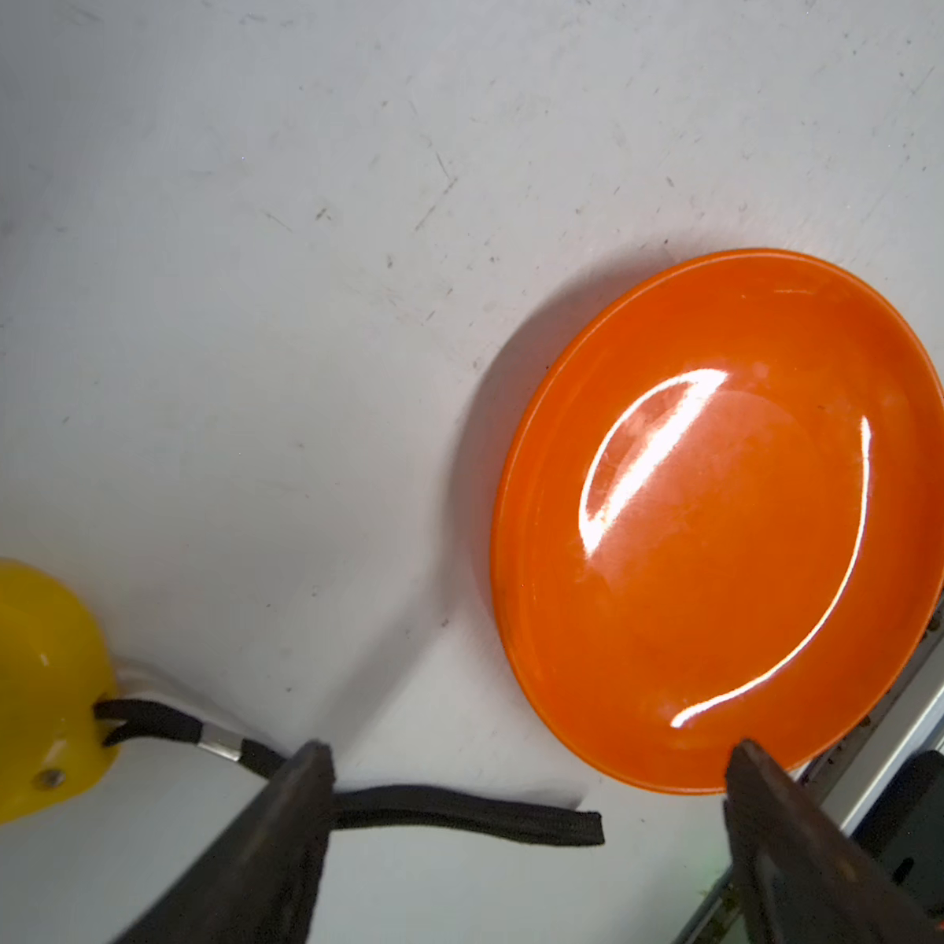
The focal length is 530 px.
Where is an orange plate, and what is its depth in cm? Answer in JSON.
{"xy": [723, 539], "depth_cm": 17.0}
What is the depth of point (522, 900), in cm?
17.6
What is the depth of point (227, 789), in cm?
14.4
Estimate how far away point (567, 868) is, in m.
0.18
